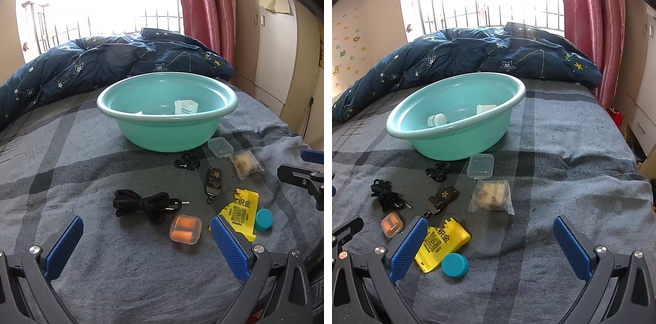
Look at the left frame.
Could you tell me how far apart the surface at [16, 146] and the surface at [258, 170] really are?
26.1 in
how far is the surface at [51, 222] from the surface at [164, 301] in real life
7.4 in
At what distance from the camera does the surface at [16, 146] appear?
13.1 in
Depth estimate for the surface at [164, 301], please.
4.4 in
